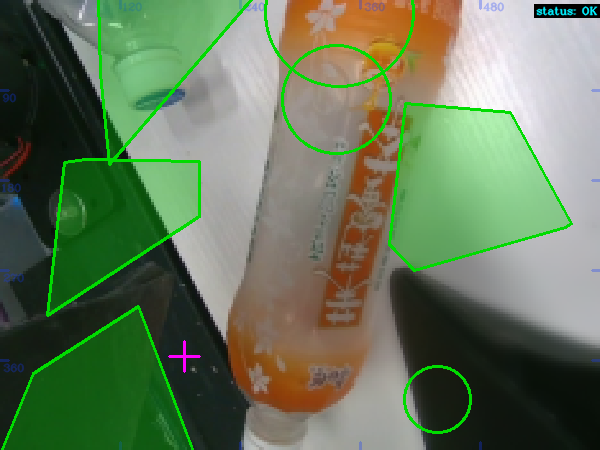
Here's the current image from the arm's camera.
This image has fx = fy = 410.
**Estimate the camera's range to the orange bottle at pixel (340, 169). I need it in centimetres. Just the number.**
14.1

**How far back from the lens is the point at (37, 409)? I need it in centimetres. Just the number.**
7.0

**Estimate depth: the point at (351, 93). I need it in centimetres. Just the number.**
13.5

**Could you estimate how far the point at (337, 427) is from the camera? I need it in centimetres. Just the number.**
23.0

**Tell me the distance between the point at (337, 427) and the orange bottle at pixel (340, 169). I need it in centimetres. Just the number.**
16.1

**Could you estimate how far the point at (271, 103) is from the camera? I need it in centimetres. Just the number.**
20.8

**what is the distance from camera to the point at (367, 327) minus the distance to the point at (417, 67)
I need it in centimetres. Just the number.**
3.4

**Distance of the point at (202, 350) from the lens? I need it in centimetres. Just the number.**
24.7

